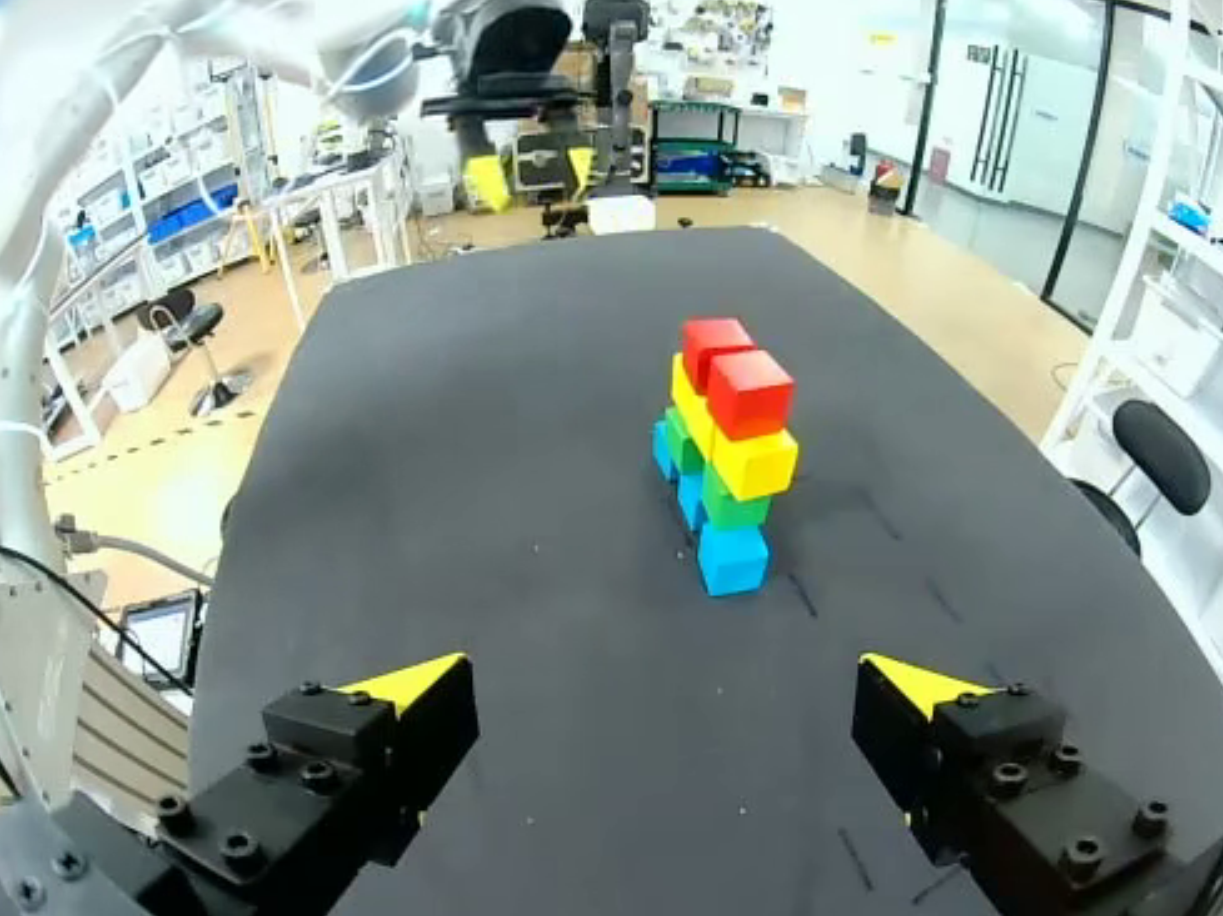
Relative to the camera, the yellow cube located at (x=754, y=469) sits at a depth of 25.0cm.
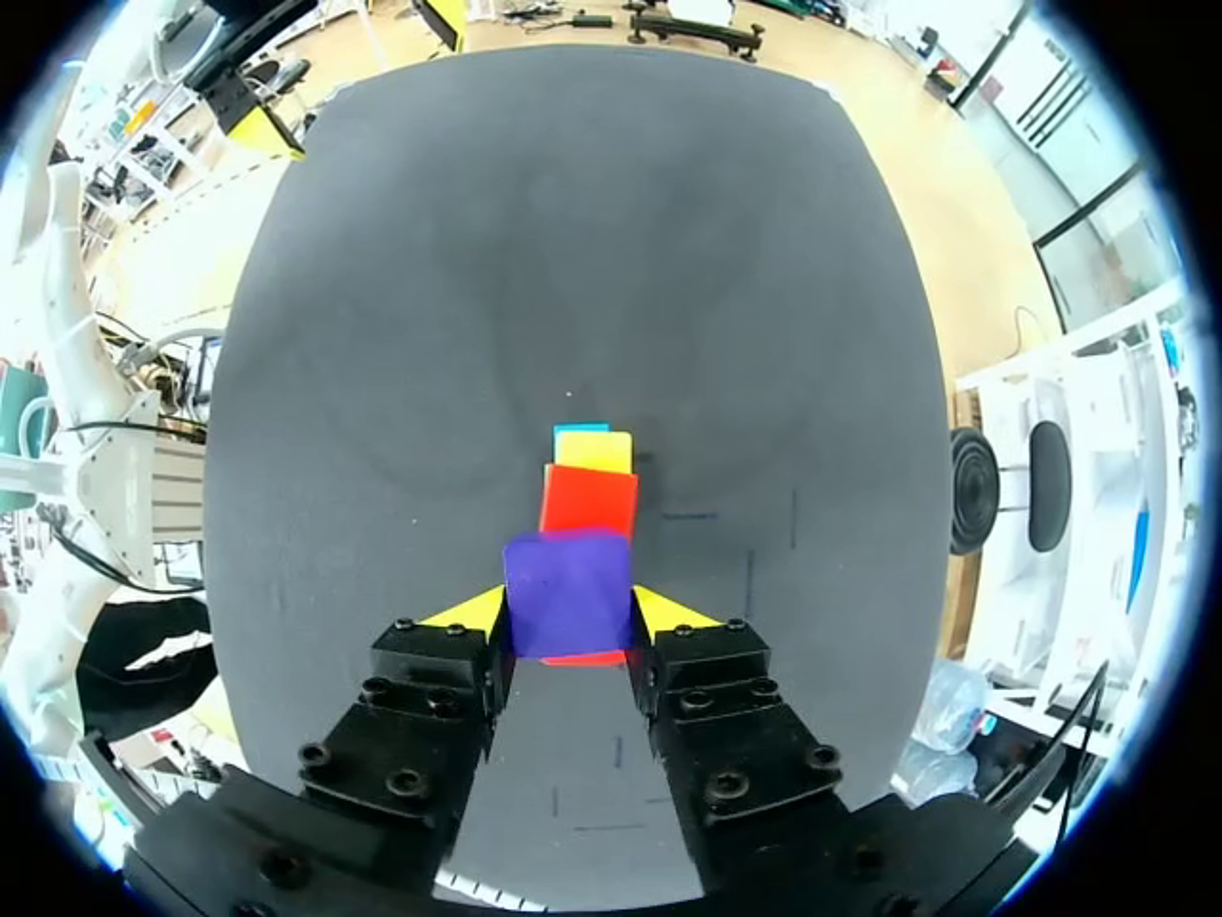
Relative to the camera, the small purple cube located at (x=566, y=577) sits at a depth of 10.4cm.
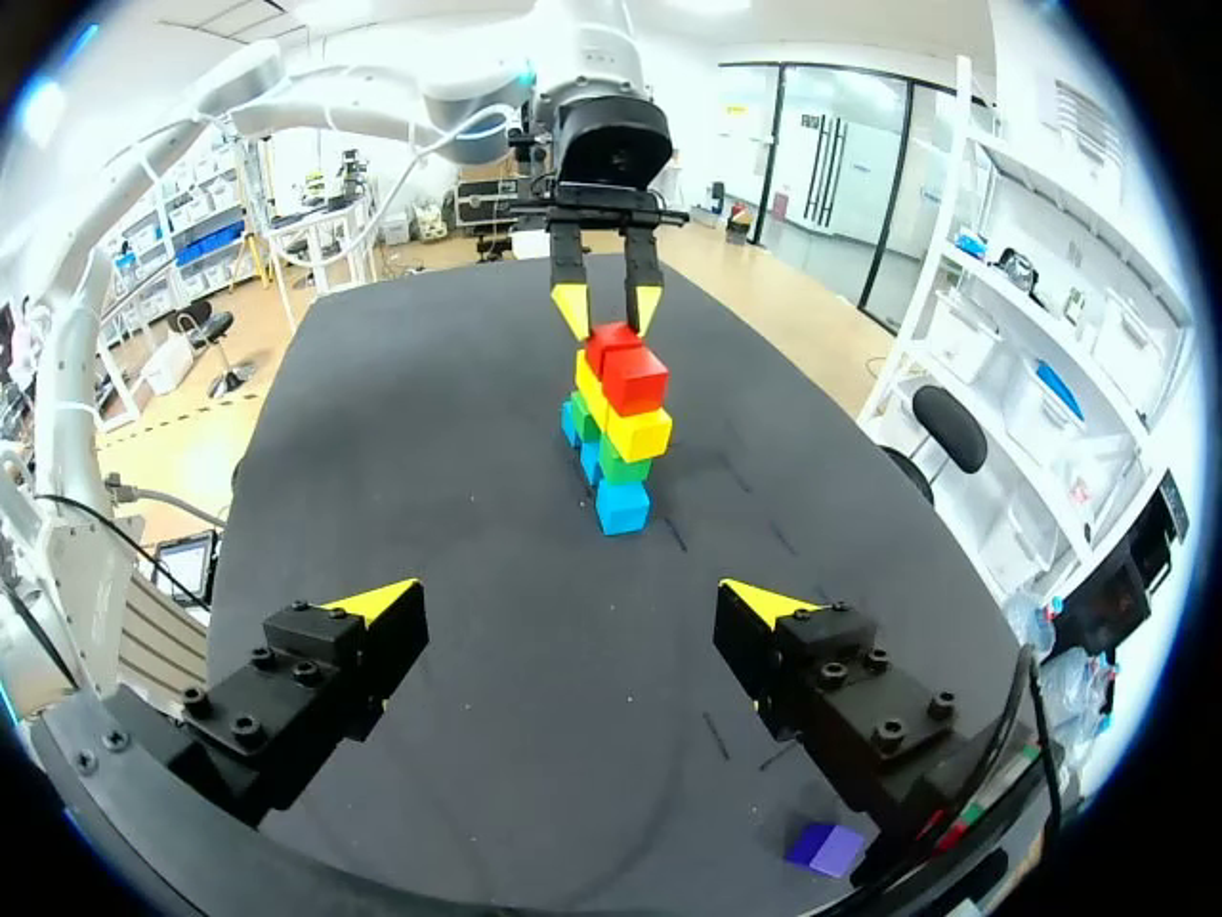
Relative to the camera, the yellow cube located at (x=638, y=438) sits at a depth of 25.0cm.
